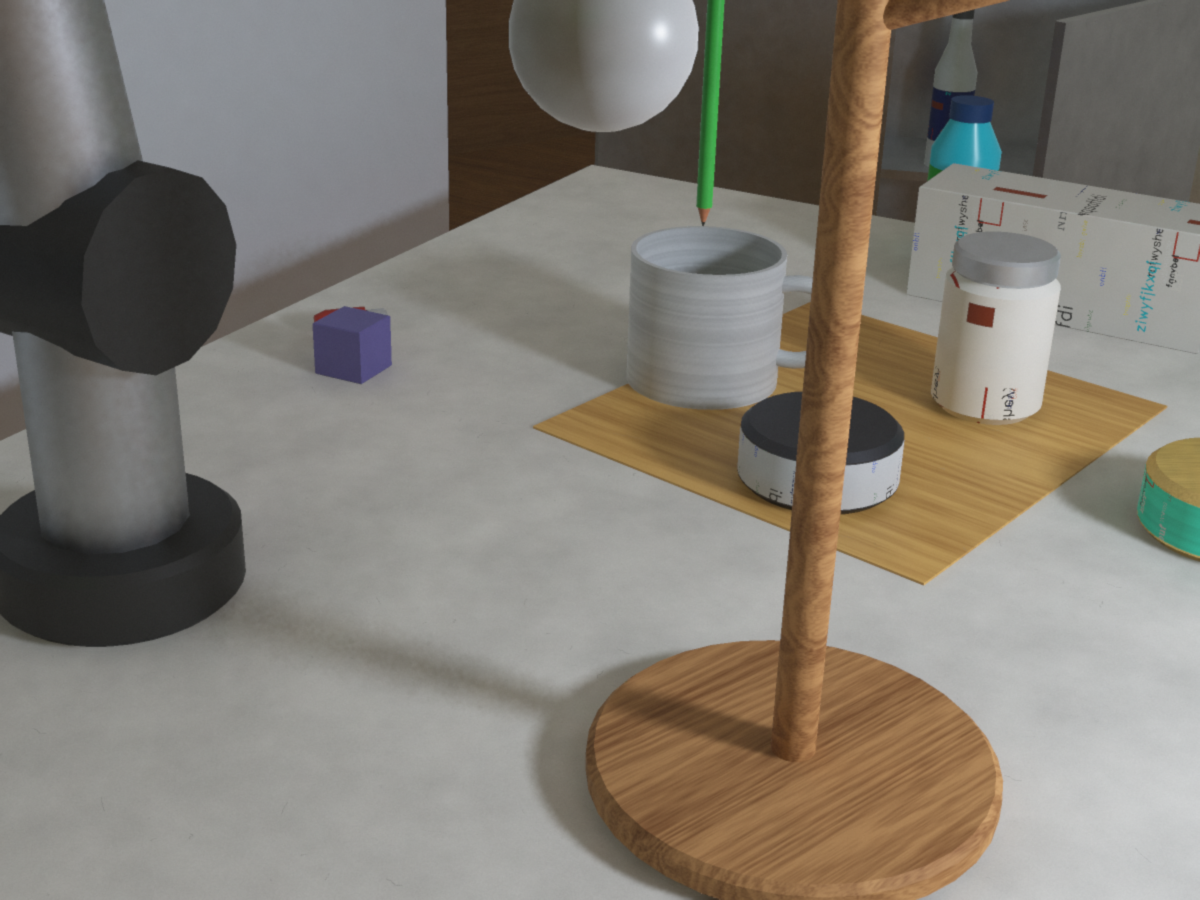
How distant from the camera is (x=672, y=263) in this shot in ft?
3.190

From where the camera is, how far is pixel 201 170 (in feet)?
3.889

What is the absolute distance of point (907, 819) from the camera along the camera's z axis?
57.5 centimetres

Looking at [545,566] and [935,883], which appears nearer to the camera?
[935,883]

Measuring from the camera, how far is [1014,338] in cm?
88.5

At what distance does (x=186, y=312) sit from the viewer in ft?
2.161

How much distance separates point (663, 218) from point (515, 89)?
3407 mm

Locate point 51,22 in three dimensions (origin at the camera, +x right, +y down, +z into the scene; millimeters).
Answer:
(-201, -156, 582)

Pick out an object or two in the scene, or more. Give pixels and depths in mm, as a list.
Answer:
- block (352, 344): 937 mm
- can (779, 445): 803 mm

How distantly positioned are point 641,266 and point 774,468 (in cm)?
16.8

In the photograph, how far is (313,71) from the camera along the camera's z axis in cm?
127.3

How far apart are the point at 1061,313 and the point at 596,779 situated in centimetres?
59.8

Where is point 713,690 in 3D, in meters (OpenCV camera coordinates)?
(0.046, 0.097, 0.645)

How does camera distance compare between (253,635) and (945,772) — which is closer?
(945,772)

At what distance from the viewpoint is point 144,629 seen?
0.684 meters

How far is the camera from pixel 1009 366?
0.893m

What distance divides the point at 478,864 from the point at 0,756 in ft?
0.646

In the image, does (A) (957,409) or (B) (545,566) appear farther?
(A) (957,409)
